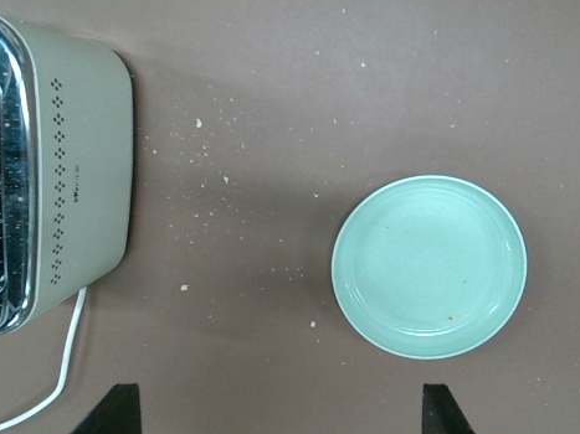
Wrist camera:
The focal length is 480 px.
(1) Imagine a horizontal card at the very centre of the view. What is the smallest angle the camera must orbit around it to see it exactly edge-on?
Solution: 76°
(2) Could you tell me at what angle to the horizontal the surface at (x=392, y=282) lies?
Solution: 2°
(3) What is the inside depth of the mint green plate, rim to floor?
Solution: 1.5 cm
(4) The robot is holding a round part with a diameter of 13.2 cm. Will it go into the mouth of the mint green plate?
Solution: yes
